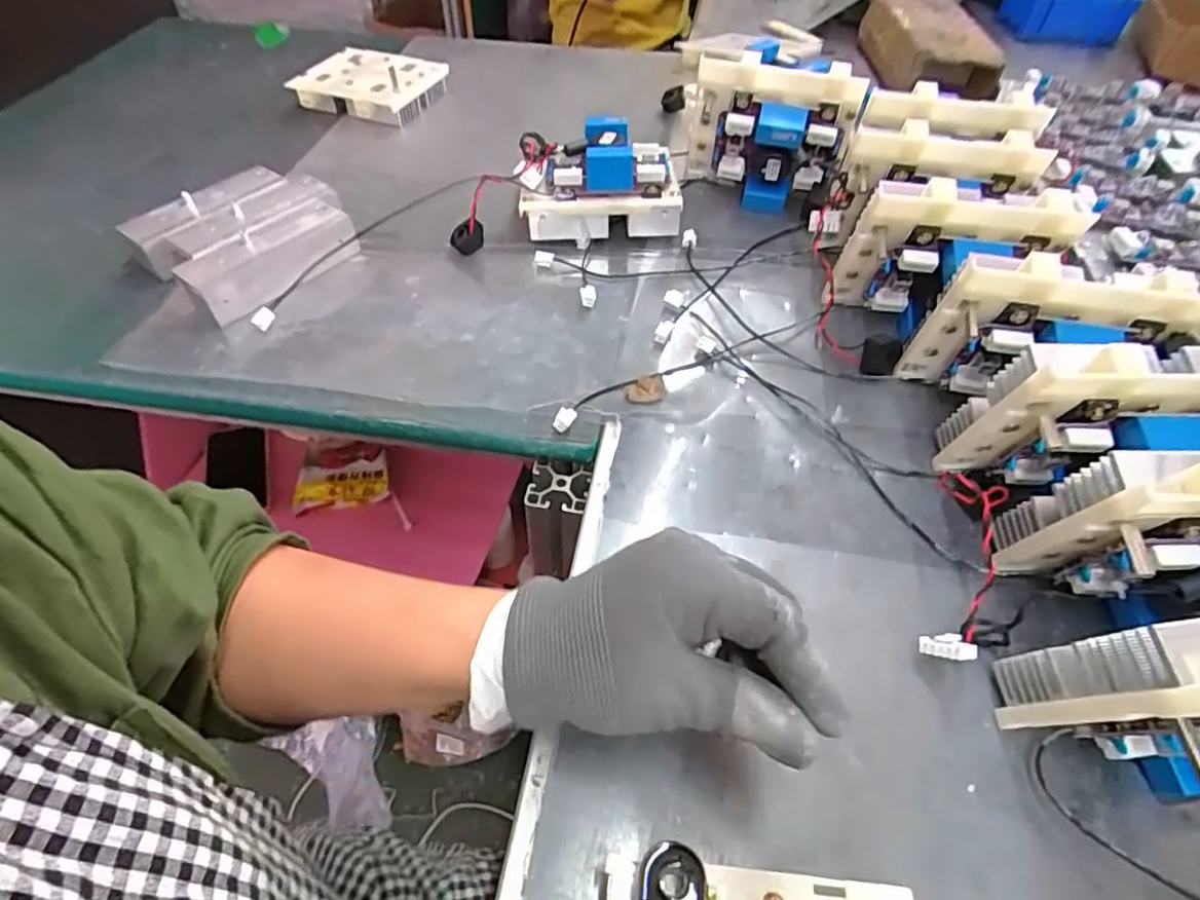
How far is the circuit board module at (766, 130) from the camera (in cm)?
54.1
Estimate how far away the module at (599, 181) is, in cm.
54.1
